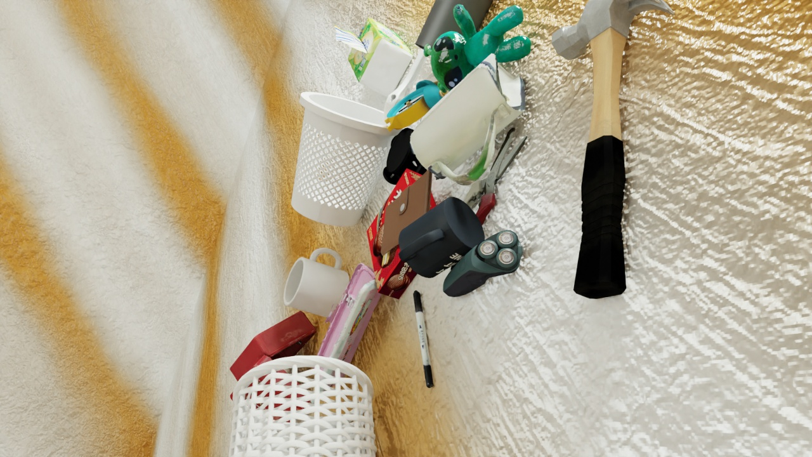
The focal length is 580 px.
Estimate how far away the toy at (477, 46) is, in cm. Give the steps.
Edges: (425, 55), (522, 9)
True size ≈ 15.2 cm
Apparent size = √((522 − 425)² + (55 − 9)²) = 107 px
Depth = focal length × true size / apparent size = 580 × 15.2 / 107 = 82.4 cm
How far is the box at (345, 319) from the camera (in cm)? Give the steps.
Edges: (371, 269), (331, 358)
True size ≈ 15.2 cm
Apparent size = √((371 − 331)² + (358 − 269)²) = 98 px
Depth = focal length × true size / apparent size = 580 × 15.2 / 98 = 90.0 cm
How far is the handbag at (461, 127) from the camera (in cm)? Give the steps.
Edges: (518, 77), (433, 173)
True size ≈ 16.2 cm
Apparent size = √((518 − 433)² + (173 − 77)²) = 128 px
Depth = focal length × true size / apparent size = 580 × 16.2 / 128 = 73.4 cm
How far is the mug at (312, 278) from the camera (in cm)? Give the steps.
Edges: (328, 248), (306, 312)
True size ≈ 12.4 cm
Apparent size = √((328 − 306)² + (312 − 248)²) = 68 px
Depth = focal length × true size / apparent size = 580 × 12.4 / 68 = 105.8 cm
